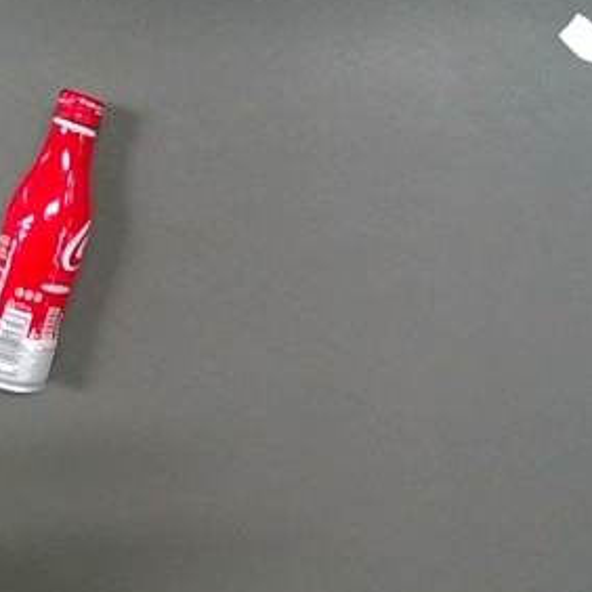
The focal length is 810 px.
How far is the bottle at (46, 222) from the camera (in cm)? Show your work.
Actual size ~ 18.3 cm
Edges: (0, 386), (83, 96)
Size in the image = sqrt((83 - 0)**2 + (386 - 96)**2) = 302 px
Depth = focal length * actual size / size in the image = 810 * 18.3 / 302 = 49.1 cm
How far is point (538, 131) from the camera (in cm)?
50.7
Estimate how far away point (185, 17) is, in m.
0.500
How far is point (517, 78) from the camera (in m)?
0.501
